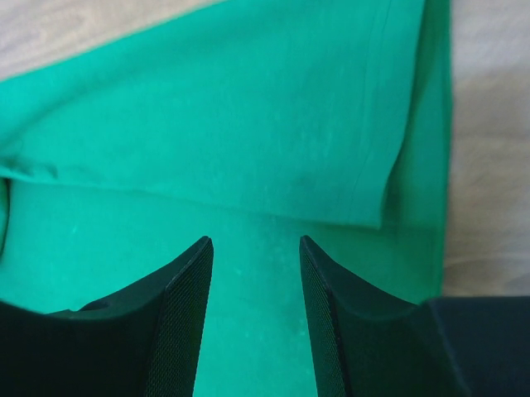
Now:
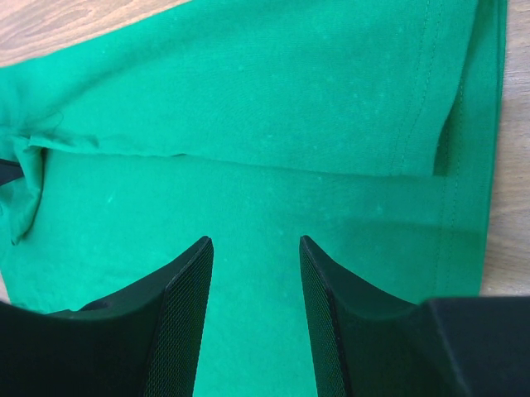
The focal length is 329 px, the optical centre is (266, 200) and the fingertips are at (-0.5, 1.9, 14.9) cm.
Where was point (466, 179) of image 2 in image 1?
[414, 234]
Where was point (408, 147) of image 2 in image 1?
[355, 196]
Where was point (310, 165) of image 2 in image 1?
[263, 207]
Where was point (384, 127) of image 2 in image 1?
[331, 173]
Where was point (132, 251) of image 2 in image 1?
[98, 282]
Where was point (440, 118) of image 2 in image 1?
[386, 167]
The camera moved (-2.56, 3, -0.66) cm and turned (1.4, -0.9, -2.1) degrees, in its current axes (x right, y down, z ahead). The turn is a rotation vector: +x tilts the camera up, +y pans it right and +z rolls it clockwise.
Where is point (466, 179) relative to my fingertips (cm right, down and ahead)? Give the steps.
Same point in image 1: (414, 234)
Lens distortion: small
Corrected for the turn = (414, 234) rotated by (-1.4, 0.9, 2.1) degrees = (419, 248)
Shift in y = 248 - 179 = 69 px
Pixels from centre = 248 - 200 = 48 px
Depth = (focal length · move down - pixels from centre · move ahead) / shift = (329 · 3 - 48 · (-0.66)) / 69 = (987 - (-31.68)) / 69 = 1018.68 / 69 = 14.8 cm
Right of the camera = (x - centre x) · depth / focal length = (466 - 266) · 14.8 / 329 = 9.0 cm
Down from the camera = (y - centre y) · depth / focal length = (179 - 200) · 14.8 / 329 = -0.9 cm
Offset = (right, down, depth) - fingertips = (9.0, -0.9, 14.8) - (-0.5, 1.9, 14.9) = (9.5, -2.8, -0.1) cm
Is that point where the fingertips would close? no
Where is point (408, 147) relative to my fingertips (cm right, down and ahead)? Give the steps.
Same point in image 1: (355, 196)
Lens distortion: small
Corrected for the turn = (355, 196) rotated by (-1.4, 0.9, 2.1) degrees = (361, 207)
Shift in y = 207 - 147 = 60 px
Pixels from centre = 207 - 200 = 7 px
Depth = (focal length · move down - pixels from centre · move ahead) / shift = (329 · 3 - 7 · (-0.66)) / 60 = (987 - (-4.62)) / 60 = 991.62 / 60 = 16.5 cm
Right of the camera = (x - centre x) · depth / focal length = (408 - 266) · 16.5 / 329 = 7.1 cm
Down from the camera = (y - centre y) · depth / focal length = (147 - 200) · 16.5 / 329 = -2.7 cm
Offset = (right, down, depth) - fingertips = (7.1, -2.7, 16.5) - (-0.5, 1.9, 14.9) = (7.6, -4.6, 1.6) cm
Is that point where the fingertips would close? no
